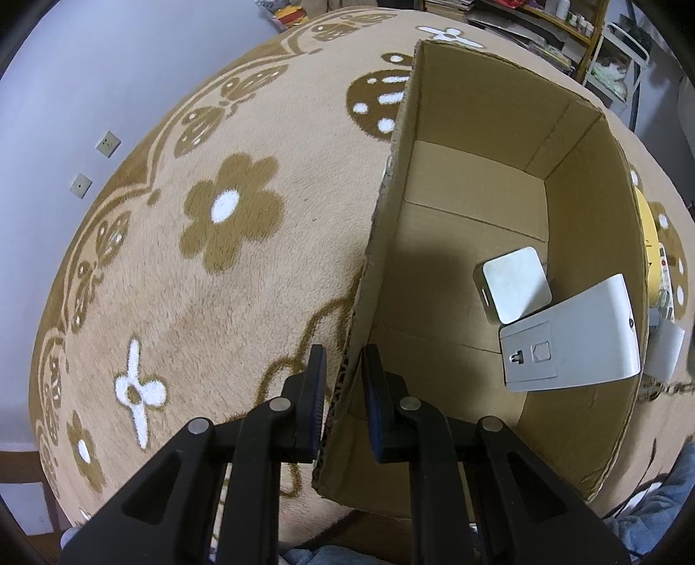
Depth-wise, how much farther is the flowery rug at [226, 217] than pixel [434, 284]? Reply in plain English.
How much farther the flowery rug at [226, 217] is than pixel [434, 284] from the camera: 0.037 metres.
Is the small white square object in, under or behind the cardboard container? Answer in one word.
In
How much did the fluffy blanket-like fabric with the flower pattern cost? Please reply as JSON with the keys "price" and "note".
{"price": null, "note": "The photo doesn't show what it cost, so I can't tell."}
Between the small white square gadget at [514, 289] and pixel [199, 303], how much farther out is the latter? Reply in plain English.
The depth of pixel [199, 303] exceeds that of the small white square gadget at [514, 289] by 0.049 metres.
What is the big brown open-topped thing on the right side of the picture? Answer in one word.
Box
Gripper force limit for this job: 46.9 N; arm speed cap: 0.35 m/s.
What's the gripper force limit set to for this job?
46.9 N
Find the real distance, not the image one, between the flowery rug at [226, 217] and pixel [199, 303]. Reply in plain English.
Pixel [199, 303] lies at a distance from the flowery rug at [226, 217] of about 0.079 metres.
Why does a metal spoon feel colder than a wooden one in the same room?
Metal conducts heat away from your hand faster than wood does.
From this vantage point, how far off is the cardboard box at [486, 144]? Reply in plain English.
The camera sees the cardboard box at [486, 144] at a depth of 0.179 metres.
